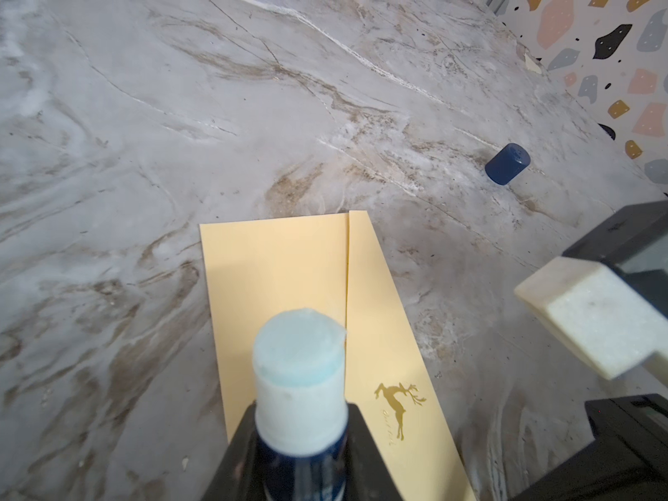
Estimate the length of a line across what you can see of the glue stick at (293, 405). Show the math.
True span ≈ 2.2 cm
Edge pixels: (256, 406), (346, 404)
Span in the image = sqrt((346 - 256)^2 + (406 - 404)^2) = 90 px
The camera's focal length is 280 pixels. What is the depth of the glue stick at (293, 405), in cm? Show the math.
Distance = focal length * true span / span in the image = 280 * 2.2 / 90 = 6.8 cm
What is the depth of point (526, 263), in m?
0.225
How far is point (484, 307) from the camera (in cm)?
19.2
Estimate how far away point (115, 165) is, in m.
0.161
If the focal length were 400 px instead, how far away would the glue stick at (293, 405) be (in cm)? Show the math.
Distance = focal length * true span / span in the image = 400 * 2.2 / 90 = 9.8 cm
